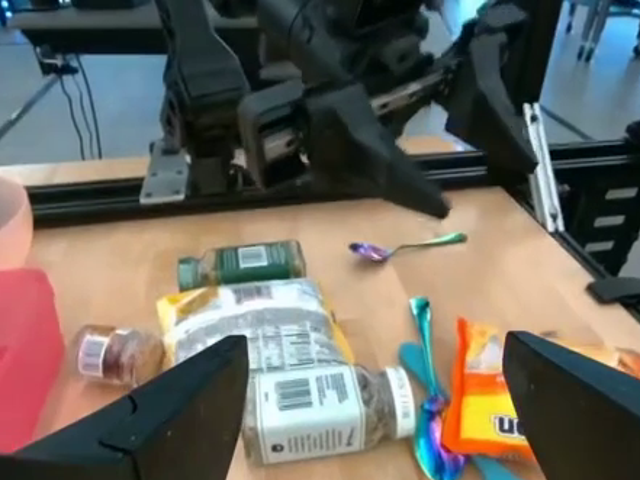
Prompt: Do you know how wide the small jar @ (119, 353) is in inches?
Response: 1.5

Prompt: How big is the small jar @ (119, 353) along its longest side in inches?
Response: 2.2

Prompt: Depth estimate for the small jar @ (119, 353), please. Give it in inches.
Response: 12.9

